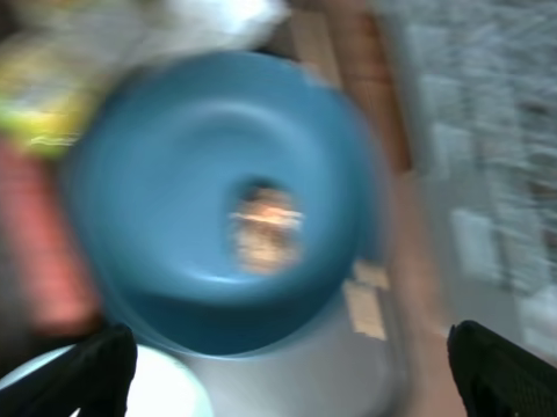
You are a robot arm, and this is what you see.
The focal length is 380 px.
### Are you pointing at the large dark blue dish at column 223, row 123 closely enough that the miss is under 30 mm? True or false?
false

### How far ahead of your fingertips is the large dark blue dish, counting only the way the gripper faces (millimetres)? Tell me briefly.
213 mm ahead.

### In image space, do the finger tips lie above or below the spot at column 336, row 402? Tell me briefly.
The finger tips appear above the spot at column 336, row 402 in the camera image.

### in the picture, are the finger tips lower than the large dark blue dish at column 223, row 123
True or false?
True.

